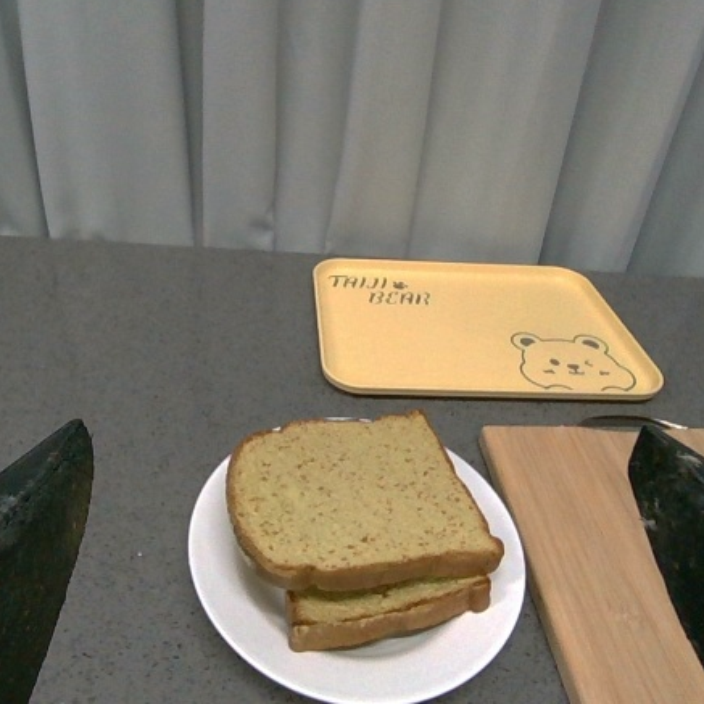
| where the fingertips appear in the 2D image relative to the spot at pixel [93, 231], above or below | below |
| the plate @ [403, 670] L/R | right |
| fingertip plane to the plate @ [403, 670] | 11.3 cm |
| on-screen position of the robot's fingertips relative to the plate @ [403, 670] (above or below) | above |
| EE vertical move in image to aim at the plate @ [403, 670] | down |
